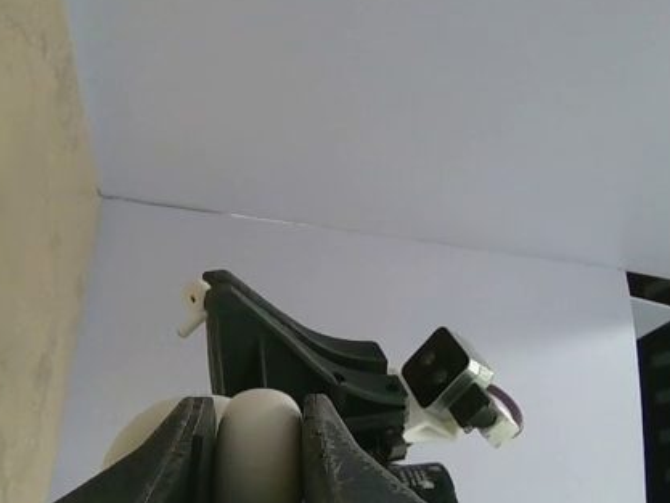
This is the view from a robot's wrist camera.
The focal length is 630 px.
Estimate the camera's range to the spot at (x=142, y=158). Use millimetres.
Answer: 859 millimetres
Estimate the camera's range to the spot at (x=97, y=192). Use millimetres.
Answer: 885 millimetres
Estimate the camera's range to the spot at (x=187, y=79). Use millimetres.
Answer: 716 millimetres
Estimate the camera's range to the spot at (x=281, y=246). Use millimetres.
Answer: 1004 millimetres
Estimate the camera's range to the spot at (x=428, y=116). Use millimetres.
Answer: 776 millimetres
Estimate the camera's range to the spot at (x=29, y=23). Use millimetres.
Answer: 480 millimetres
